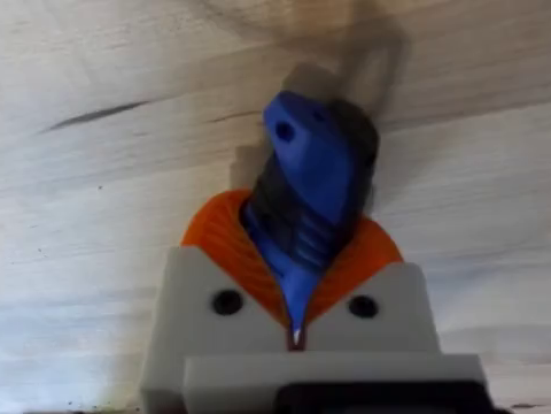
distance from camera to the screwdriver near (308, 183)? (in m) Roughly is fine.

0.18 m

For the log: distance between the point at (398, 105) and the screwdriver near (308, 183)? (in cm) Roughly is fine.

5 cm

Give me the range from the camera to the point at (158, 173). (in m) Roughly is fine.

0.21 m

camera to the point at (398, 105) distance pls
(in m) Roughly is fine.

0.18 m

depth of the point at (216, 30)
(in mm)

167 mm

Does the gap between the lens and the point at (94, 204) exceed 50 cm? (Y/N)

N

